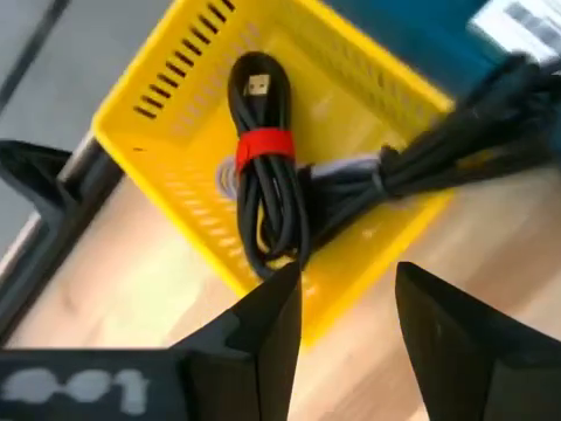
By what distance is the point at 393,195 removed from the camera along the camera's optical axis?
5.28 inches

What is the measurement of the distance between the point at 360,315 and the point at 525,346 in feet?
0.46

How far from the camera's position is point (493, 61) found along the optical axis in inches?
5.74

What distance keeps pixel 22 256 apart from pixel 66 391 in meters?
0.27

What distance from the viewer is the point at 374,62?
0.440 feet

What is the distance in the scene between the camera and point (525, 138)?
0.10 meters

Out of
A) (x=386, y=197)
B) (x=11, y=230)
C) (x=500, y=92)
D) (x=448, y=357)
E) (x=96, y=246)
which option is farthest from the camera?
(x=11, y=230)

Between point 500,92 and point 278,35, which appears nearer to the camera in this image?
point 500,92

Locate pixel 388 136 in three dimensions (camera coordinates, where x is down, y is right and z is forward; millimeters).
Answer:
(-37, 55, 187)

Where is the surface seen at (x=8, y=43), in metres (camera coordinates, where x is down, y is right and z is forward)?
(-0.667, -1.080, 1.625)

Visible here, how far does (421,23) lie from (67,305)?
0.28m

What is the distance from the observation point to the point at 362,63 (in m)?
0.14

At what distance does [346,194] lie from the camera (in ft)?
0.50

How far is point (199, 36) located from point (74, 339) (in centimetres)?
21.3

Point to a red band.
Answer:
(265,144)

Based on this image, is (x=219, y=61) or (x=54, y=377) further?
(x=219, y=61)

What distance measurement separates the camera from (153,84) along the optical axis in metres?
0.19

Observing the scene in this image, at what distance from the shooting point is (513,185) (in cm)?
16.8

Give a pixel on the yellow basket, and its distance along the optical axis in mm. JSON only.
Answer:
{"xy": [175, 129], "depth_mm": 214}
